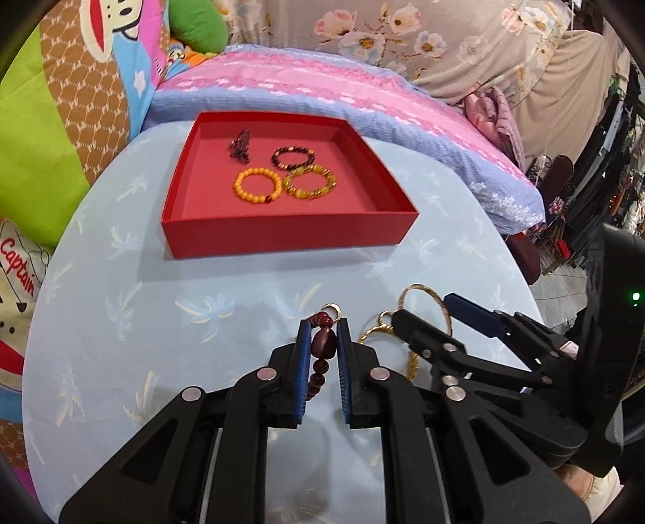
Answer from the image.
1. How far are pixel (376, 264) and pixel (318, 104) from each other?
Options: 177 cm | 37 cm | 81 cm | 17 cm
37 cm
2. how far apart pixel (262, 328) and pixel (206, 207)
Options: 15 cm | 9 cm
15 cm
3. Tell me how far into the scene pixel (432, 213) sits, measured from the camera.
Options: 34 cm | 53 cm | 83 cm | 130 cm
34 cm
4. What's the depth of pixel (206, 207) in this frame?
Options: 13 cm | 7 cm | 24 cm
24 cm
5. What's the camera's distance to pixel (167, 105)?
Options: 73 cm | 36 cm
36 cm
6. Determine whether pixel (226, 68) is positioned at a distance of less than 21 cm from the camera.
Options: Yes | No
No
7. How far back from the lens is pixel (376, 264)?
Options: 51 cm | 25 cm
25 cm
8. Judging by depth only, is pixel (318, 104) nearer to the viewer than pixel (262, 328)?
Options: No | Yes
No
